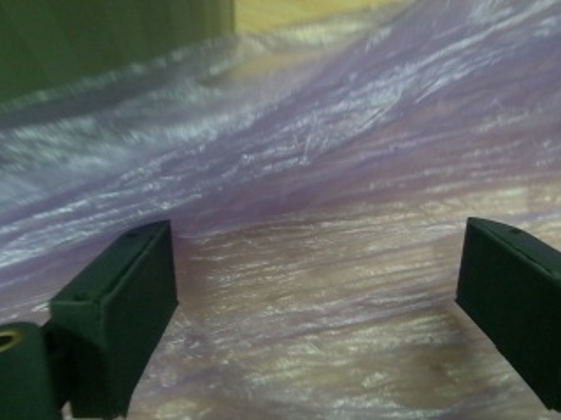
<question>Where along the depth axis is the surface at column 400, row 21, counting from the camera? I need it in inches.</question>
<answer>7.1 inches</answer>
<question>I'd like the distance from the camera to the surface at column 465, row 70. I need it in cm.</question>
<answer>17.1 centimeters</answer>
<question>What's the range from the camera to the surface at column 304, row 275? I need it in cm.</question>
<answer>12.6 centimeters</answer>
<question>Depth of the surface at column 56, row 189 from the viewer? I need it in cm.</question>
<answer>12.9 centimeters</answer>
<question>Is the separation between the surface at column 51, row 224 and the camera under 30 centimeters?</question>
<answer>yes</answer>
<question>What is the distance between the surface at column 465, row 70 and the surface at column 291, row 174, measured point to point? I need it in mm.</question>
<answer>99 millimeters</answer>
